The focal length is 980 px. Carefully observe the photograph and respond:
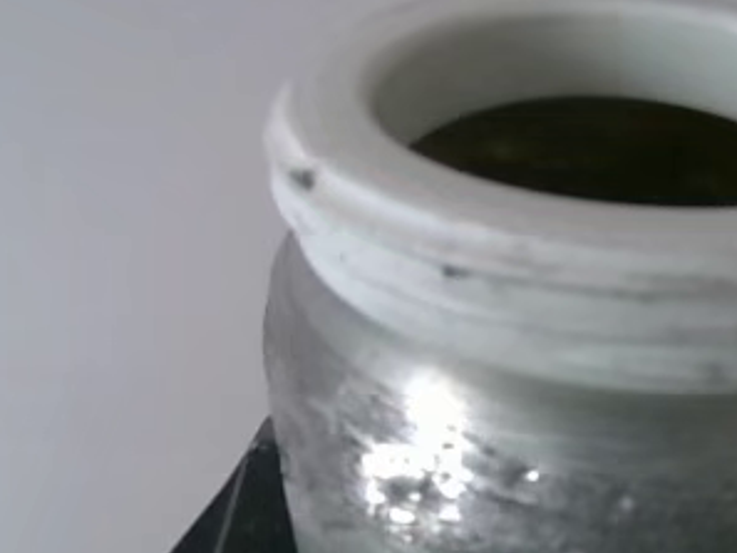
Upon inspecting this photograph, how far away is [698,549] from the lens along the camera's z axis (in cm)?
5.0

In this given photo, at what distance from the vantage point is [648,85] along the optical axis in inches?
2.59

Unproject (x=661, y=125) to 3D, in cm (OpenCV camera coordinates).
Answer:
(2.0, -1.0, 6.7)

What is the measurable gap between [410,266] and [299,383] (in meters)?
0.01

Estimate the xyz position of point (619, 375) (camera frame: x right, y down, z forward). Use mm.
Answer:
(13, 5, 49)

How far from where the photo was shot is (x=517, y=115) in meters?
0.07

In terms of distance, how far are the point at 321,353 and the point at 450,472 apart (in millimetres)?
11

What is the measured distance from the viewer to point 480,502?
52 mm

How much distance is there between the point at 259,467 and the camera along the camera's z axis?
77mm

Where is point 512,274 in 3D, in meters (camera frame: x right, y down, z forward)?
(0.007, 0.000, 0.048)

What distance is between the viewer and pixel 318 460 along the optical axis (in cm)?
5.8

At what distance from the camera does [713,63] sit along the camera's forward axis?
0.06 m

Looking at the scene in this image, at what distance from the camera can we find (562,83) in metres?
0.07

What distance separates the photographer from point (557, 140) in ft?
0.22
